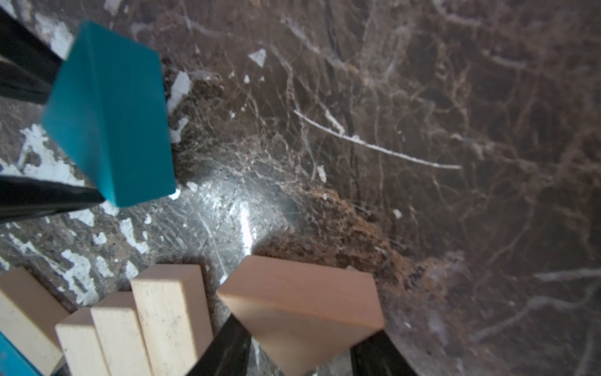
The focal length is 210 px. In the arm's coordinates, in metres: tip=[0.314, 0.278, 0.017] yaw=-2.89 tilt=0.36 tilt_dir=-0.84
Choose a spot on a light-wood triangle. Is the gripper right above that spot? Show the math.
Light-wood triangle: pixel (302, 306)
Going straight down, the gripper lands at: (299, 309)
Offset right in the picture ≈ 0.004 m
Offset up in the picture ≈ 0.017 m
Picture right, in the arm's axes = (cos(yaw), sin(yaw)) = (cos(-2.89), sin(-2.89)) = (-0.969, -0.249)
Picture up, in the arm's axes = (-sin(yaw), cos(yaw)) = (0.249, -0.969)
Move = offset right * picture right + offset up * picture up = 0.004 * (-0.969, -0.249) + 0.017 * (0.249, -0.969) = (0.000, -0.017) m
New position = tip + move = (0.314, 0.278) + (0.000, -0.017) = (0.314, 0.261) m
Distance to move = sqrt(0.000^2 + (-0.017)^2) = 0.017 m
Lined up (within 0.02 m)? 0.017 < 0.02, so yes
